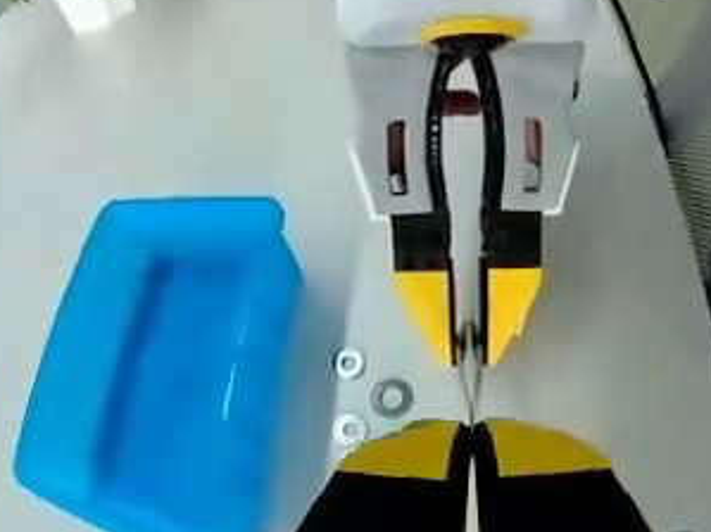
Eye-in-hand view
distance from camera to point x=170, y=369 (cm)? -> 26.2 centimeters
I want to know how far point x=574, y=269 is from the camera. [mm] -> 239 millimeters
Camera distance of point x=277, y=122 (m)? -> 0.356 meters
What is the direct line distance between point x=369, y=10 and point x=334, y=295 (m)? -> 0.175 meters
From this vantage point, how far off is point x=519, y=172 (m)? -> 0.169 meters
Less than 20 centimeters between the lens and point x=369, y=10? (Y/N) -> Y
